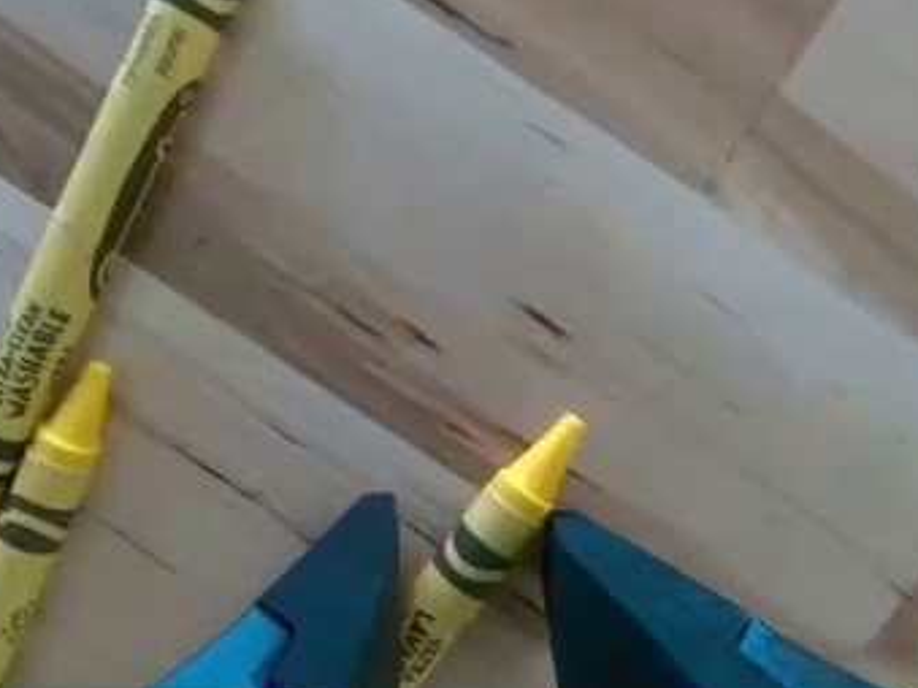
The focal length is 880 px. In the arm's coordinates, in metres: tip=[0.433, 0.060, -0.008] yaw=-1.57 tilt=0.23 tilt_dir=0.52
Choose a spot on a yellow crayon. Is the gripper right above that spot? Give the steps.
Yellow crayon: pixel (480, 545)
Where the gripper would land: (493, 540)
Gap right in the picture ≈ -0.002 m
Gap up in the picture ≈ 0.000 m
Picture right, in the arm's axes = (cos(yaw), sin(yaw)) = (cos(-1.57), sin(-1.57)) = (0.001, -1.000)
Picture up, in the arm's axes = (-sin(yaw), cos(yaw)) = (1.000, 0.001)
Move = gap right × picture right + gap up × picture up = -0.002 × (0.001, -1.000) + 0.000 × (1.000, 0.001) = (0.000, 0.002) m
Target = tip + move = (0.433, 0.060) + (0.000, 0.002) = (0.433, 0.062) m
Distance to move = √(0.000² + 0.002²) = 0.002 m
Lined up (within 0.02 m)? 0.002 < 0.02, so yes
